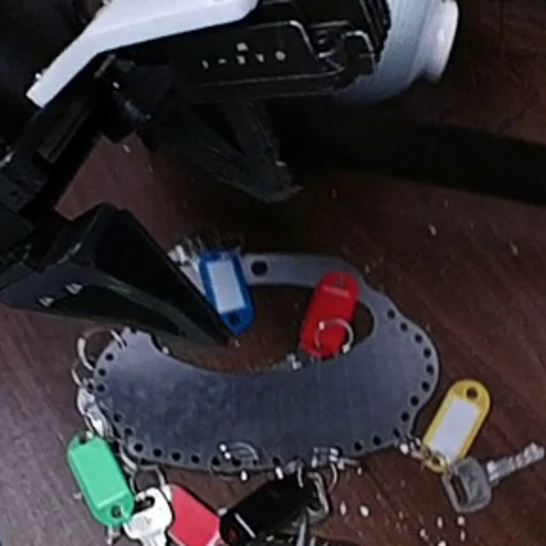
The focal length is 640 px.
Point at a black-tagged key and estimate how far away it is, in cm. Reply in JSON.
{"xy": [284, 499], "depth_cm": 28.2}
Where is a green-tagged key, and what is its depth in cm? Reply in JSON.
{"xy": [102, 486], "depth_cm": 28.6}
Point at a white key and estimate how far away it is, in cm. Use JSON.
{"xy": [150, 524], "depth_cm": 28.1}
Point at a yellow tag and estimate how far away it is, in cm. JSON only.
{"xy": [463, 410], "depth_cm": 30.0}
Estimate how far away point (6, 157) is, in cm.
16.4
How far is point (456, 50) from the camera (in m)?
0.400
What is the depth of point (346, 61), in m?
0.151
